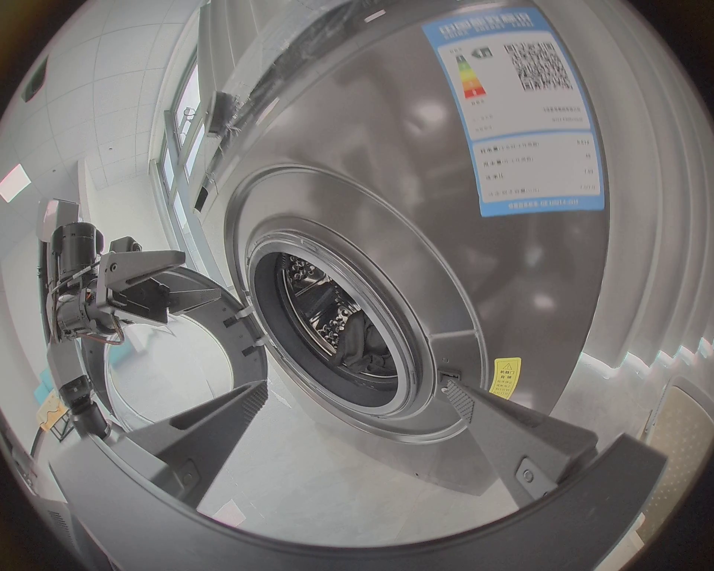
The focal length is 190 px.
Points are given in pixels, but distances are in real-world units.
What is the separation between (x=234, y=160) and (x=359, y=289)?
20.3 centimetres

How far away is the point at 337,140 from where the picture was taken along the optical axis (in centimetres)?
10.7

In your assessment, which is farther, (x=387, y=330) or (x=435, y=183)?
(x=387, y=330)

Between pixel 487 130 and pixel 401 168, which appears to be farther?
pixel 401 168

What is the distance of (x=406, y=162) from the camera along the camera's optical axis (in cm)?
9.3

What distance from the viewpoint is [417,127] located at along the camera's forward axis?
3.14 inches

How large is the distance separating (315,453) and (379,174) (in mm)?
736

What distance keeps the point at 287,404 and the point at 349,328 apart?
0.593 meters

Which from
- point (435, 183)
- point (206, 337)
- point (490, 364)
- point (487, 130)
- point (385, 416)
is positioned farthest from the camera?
point (206, 337)

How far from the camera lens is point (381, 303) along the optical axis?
0.530 ft

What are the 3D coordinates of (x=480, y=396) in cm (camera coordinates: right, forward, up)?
(5.6, 7.1, -5.1)

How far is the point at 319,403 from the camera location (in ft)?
1.334

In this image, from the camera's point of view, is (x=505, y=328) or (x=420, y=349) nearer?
(x=505, y=328)

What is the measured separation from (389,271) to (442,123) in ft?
0.325

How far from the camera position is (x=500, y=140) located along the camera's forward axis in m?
0.062

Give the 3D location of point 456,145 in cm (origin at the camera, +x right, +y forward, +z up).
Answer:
(4.8, 7.5, 6.8)

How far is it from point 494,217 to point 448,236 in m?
0.027

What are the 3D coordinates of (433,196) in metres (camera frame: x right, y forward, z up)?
(0.041, 0.094, 0.048)

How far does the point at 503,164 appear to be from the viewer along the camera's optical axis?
0.219 feet

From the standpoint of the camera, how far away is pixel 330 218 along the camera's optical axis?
0.149 meters

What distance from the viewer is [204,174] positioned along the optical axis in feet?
0.737

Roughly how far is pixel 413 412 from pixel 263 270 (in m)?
0.302

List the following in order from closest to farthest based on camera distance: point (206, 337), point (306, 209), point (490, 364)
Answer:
1. point (490, 364)
2. point (306, 209)
3. point (206, 337)
